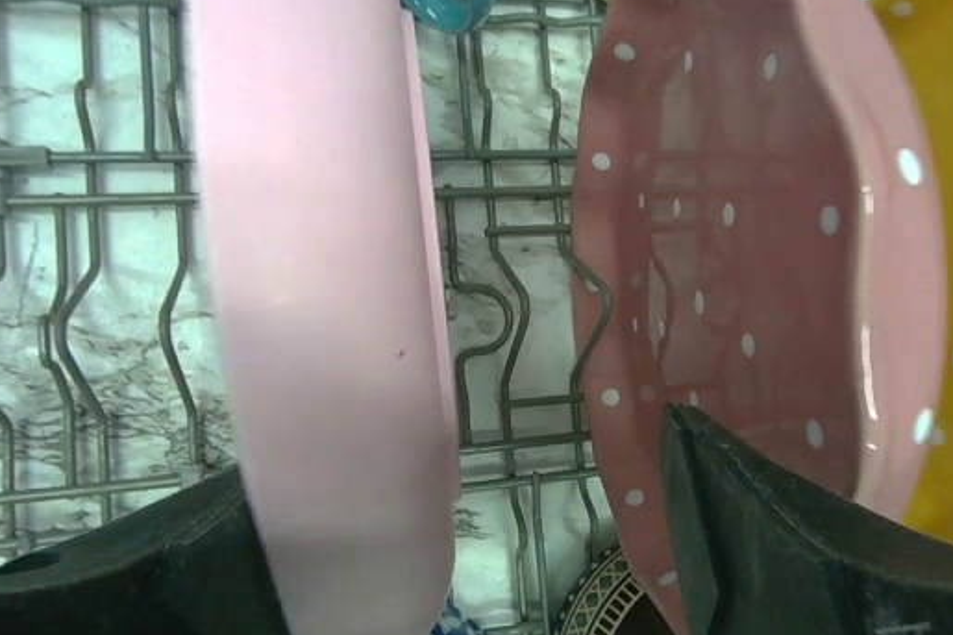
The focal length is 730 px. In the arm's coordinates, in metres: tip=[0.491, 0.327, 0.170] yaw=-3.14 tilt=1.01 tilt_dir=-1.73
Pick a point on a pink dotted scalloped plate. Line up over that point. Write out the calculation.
Pink dotted scalloped plate: pixel (761, 232)
Where the gripper would land: (437, 426)
Error right in the image ≈ 0.061 m
Error up in the image ≈ 0.045 m
Image right, in the arm's axes = (cos(yaw), sin(yaw)) = (cos(-3.14), sin(-3.14)) = (-1.000, -0.002)
Image up, in the arm's axes = (-sin(yaw), cos(yaw)) = (0.002, -1.000)
Move = error right × image right + error up × image up = 0.061 × (-1.000, -0.002) + 0.045 × (0.002, -1.000) = (-0.061, -0.045) m
Target = tip + move = (0.491, 0.327) + (-0.061, -0.045) = (0.430, 0.282) m
Length of the move = √((-0.061)² + (-0.045)²) = 0.076 m
Already lined up (within 0.02 m)? 0.076 ≥ 0.02, so no
